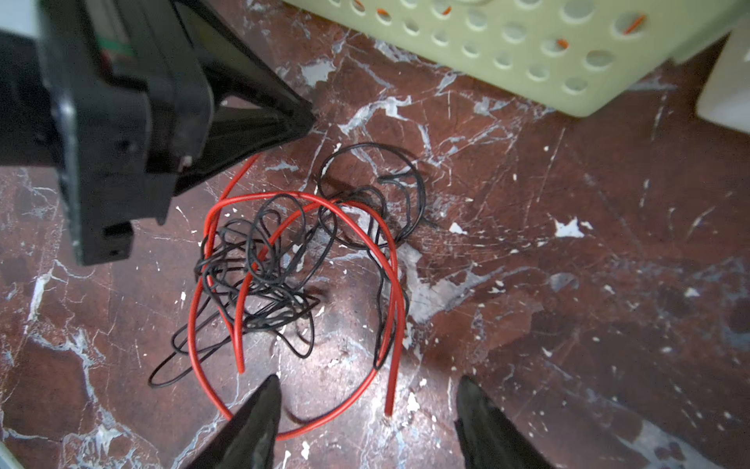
distance from fingertips to the pale green perforated plastic basket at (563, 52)	13.4 cm
the marble horizontal side vs hand	right
Gripper-view vertical move to the marble	up
